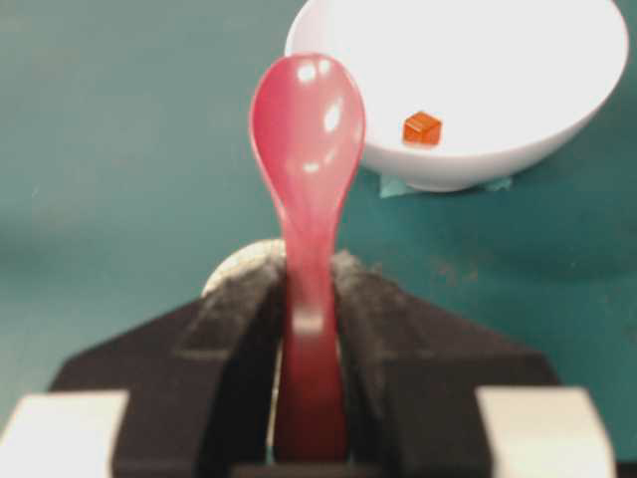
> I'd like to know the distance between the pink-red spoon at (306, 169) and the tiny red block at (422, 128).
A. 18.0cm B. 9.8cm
A.
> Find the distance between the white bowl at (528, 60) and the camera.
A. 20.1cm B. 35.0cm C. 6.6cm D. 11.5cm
B.
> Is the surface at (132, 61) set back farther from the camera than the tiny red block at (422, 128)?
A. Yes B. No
A.
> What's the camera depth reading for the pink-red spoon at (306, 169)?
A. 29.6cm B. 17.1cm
B.
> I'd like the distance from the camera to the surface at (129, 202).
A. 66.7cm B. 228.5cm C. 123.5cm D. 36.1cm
D.
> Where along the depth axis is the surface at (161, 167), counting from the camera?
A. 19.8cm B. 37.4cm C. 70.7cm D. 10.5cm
B.
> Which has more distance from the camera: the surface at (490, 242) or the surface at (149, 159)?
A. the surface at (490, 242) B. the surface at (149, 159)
B.
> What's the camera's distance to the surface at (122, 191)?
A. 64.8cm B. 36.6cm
B.
